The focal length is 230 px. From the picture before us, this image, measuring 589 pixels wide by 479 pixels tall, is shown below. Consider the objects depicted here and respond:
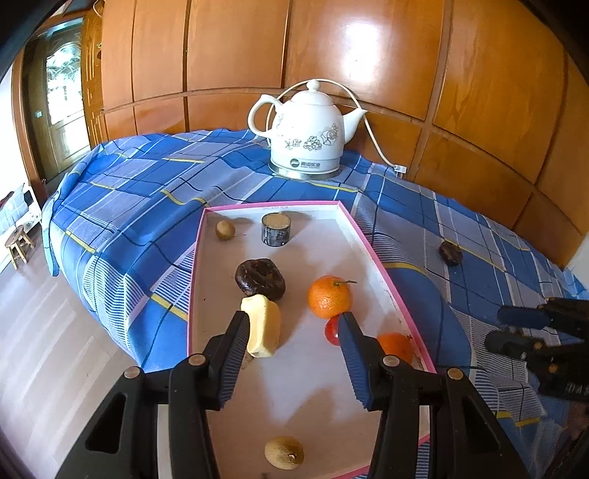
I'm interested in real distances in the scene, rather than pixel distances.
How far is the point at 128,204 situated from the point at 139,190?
57mm

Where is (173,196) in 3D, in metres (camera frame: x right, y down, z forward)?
(-0.199, -0.100, 0.331)

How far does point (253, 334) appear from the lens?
0.16m

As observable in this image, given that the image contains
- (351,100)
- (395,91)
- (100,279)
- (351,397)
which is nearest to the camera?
(351,397)

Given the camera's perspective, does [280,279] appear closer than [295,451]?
No

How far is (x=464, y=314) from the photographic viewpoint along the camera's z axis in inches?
8.86

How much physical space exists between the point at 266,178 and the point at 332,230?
0.18m

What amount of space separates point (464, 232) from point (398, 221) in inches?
7.02

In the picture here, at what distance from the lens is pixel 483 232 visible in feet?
1.25

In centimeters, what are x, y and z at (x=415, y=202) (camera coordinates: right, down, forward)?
(25.4, -11.2, 41.0)

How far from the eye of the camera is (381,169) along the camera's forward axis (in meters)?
0.52

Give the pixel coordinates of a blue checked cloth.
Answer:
[140, 206]

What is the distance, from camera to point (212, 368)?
6.9cm

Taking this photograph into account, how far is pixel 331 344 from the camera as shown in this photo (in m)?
0.19

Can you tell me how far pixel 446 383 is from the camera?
0.186 ft

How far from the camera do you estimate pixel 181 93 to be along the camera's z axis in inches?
22.54

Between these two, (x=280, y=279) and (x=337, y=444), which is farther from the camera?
(x=280, y=279)

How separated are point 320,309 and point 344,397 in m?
0.08
